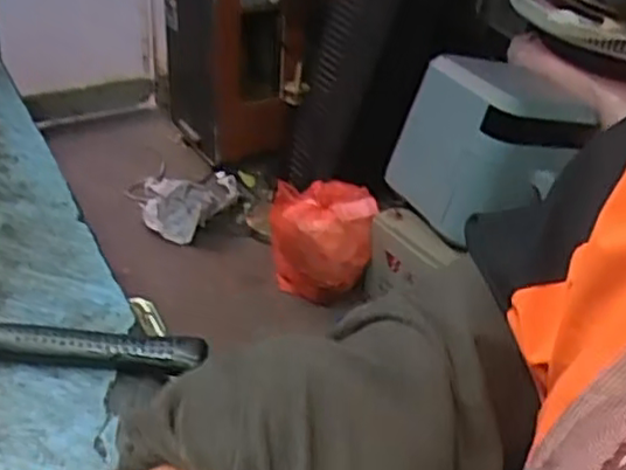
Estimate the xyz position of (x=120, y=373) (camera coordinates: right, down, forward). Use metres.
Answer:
(-0.102, 0.074, 0.417)

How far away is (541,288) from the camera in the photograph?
0.299 metres

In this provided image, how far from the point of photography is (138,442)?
0.252 meters

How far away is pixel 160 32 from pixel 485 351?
2255mm

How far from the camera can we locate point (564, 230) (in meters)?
0.314

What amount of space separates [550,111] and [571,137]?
0.068 meters

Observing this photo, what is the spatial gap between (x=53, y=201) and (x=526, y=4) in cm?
133.9

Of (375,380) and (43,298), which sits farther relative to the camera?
(43,298)

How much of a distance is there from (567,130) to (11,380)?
4.299ft

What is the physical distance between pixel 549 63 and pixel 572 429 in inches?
72.17

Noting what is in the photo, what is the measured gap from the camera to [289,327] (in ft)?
5.936

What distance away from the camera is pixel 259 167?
228.7 cm

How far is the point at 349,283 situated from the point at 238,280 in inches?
10.01

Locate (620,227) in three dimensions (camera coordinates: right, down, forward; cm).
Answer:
(9.3, -0.2, 23.4)

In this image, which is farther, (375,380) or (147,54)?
(147,54)

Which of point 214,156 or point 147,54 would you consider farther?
point 147,54

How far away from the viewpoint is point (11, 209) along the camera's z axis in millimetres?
540

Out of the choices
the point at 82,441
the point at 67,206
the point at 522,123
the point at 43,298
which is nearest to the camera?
the point at 82,441

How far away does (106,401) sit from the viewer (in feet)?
1.328

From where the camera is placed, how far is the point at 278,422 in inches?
9.32

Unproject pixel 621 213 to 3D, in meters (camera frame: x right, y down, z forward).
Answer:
(0.094, -0.007, 0.236)

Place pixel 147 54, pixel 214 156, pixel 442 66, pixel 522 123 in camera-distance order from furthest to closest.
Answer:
pixel 147 54 → pixel 214 156 → pixel 442 66 → pixel 522 123

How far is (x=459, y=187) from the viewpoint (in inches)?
60.95
